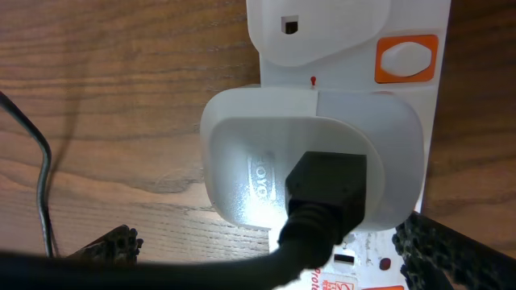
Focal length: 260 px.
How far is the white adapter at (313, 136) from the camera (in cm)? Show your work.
Actual span ≈ 6.7 cm
Edges: (202, 120), (427, 153)
Span in pixels = √((427 - 202)² + (153 - 120)²) = 227 px
Distance = focal length × actual span / span in pixels = 260 × 6.7 / 227 = 7.7 cm
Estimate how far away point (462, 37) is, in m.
0.102
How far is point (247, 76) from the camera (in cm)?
13.2
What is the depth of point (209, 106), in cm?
8.5
